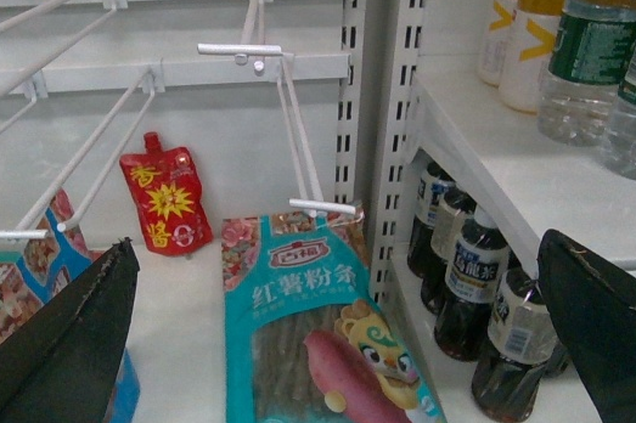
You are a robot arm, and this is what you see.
<question>The distance from the gripper fingertips to the noodle packet at (321, 336) is what in inches? A rough figure will do. Tell me briefly.</question>
<answer>The gap between the jaw tips and the noodle packet at (321, 336) is about 17 inches.</answer>
